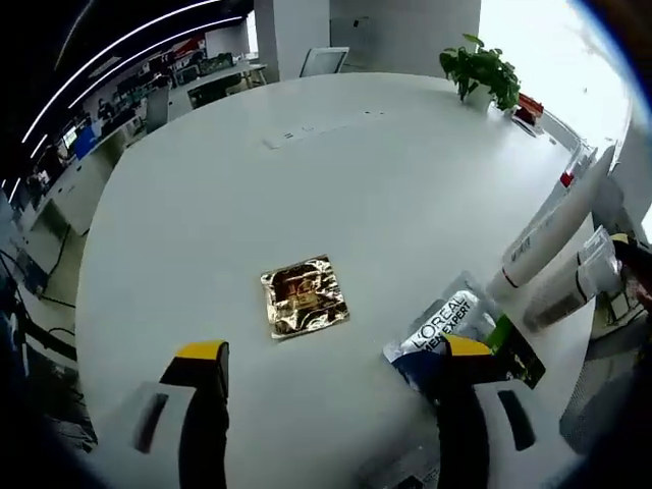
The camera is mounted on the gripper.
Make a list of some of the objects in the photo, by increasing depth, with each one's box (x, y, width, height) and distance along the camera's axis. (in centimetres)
- gold foil packet: [261, 255, 88, 84], 17.6 cm
- white office desk: [76, 73, 517, 415], 25.9 cm
- white office desk: [168, 63, 99, 58], 127.1 cm

